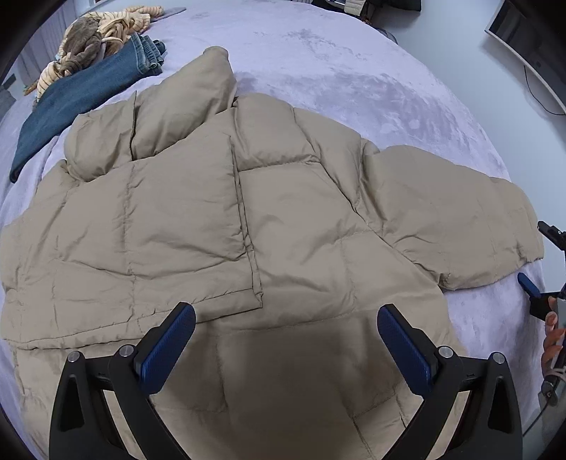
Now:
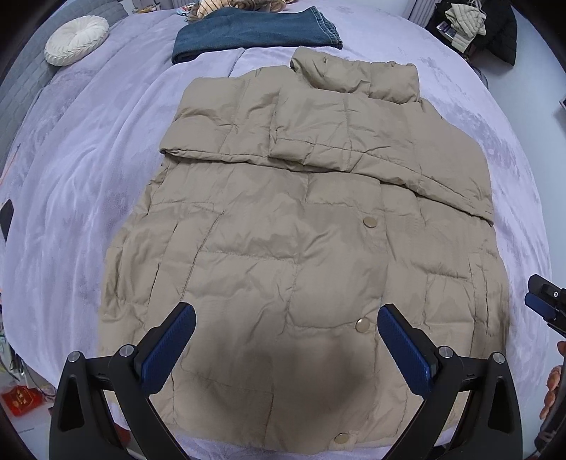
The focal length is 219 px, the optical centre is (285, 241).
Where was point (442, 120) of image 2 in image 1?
[286, 119]
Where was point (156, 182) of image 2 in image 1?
out of view
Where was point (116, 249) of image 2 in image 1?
out of view
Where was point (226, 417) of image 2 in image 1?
out of view
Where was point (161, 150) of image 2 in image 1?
out of view
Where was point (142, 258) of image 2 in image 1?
out of view
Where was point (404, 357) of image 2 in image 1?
on the gripper
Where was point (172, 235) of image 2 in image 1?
out of view
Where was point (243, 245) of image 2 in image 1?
out of view
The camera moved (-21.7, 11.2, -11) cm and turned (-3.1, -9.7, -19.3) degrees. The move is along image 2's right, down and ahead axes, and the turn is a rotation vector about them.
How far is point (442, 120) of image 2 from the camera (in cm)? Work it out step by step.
Match in image 1: (286, 119)
Lens distortion: too large to triangulate
Depth by eye ~ 27.3 cm
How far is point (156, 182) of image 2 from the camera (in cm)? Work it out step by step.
Match in image 1: out of view, so can't triangulate
Depth by eye ~ 24.2 cm
